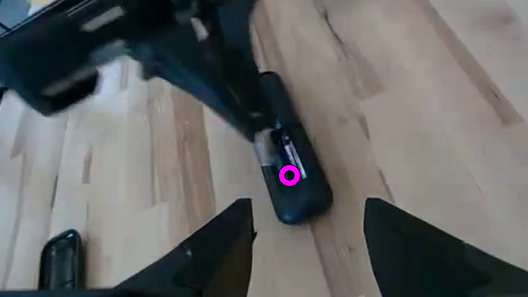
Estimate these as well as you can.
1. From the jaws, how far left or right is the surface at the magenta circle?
left: 3 mm
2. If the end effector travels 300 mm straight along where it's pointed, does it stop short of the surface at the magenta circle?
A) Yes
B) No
B)
